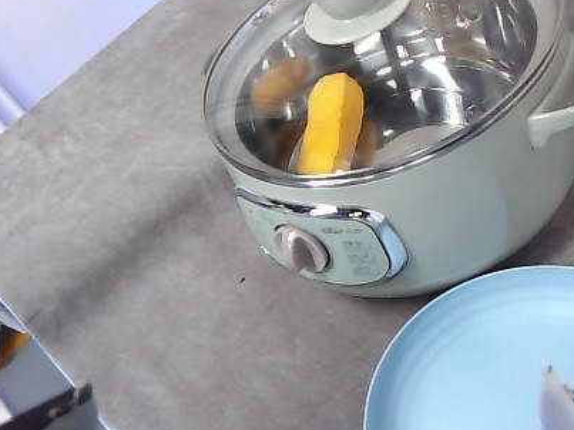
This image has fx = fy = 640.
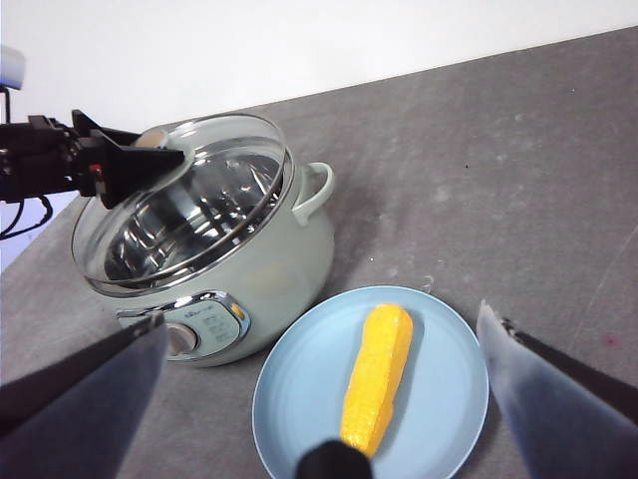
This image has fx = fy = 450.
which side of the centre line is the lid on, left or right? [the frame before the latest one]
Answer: Right
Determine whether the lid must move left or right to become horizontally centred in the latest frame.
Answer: Right
